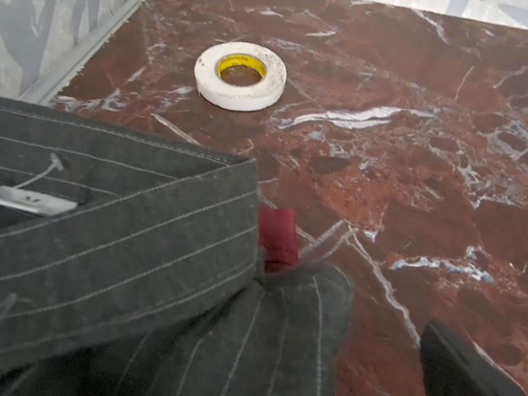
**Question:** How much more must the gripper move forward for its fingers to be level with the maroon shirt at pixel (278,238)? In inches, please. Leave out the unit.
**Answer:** 2.3

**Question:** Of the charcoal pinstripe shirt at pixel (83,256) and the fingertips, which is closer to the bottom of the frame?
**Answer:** the fingertips

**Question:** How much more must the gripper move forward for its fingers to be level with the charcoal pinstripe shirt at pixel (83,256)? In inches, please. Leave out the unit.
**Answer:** 0.3

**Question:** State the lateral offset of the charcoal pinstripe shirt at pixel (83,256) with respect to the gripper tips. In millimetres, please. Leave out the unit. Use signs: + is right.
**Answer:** -44

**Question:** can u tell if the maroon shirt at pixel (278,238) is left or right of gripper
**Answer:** right

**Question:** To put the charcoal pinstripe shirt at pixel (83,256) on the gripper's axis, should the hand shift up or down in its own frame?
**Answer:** up

